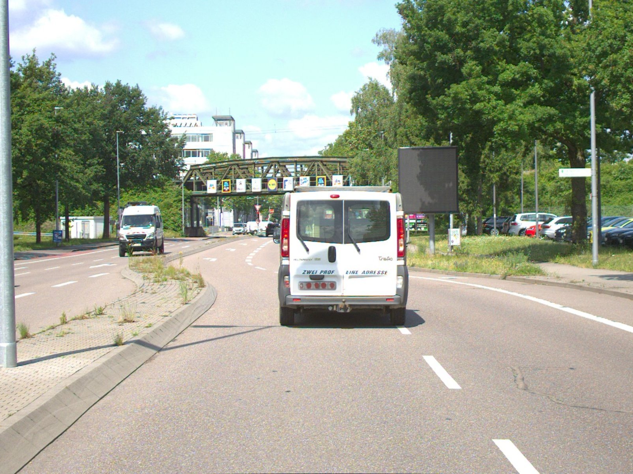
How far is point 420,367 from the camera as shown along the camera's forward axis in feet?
47.1

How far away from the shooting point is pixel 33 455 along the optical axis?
8.46 meters

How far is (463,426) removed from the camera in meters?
10.2

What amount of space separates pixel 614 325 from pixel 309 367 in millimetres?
7950

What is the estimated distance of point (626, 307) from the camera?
25138 millimetres

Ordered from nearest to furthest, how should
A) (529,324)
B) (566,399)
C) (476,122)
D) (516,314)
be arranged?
(566,399), (529,324), (516,314), (476,122)

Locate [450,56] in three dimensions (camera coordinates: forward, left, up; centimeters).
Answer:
(4829, -477, 640)

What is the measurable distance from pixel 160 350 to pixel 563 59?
130 feet

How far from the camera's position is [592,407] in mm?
11346

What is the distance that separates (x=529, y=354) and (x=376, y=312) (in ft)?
11.4

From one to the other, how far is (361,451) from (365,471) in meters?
0.67

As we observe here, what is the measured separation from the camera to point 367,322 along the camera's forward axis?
20.8 meters

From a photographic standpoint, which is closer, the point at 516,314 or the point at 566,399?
the point at 566,399

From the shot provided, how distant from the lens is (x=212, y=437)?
9.61 m

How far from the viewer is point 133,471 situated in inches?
331

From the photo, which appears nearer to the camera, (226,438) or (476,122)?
(226,438)

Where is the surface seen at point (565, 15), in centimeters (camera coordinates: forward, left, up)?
(4654, -858, 757)

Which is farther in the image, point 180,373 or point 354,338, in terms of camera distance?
point 354,338

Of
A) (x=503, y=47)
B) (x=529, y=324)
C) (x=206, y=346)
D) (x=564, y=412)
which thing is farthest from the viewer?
(x=503, y=47)

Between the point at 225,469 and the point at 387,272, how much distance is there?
1034 cm

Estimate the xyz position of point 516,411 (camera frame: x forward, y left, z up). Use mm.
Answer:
(11070, -1635, -1418)

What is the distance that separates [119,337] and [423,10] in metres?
37.1

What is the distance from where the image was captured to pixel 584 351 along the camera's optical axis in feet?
53.8
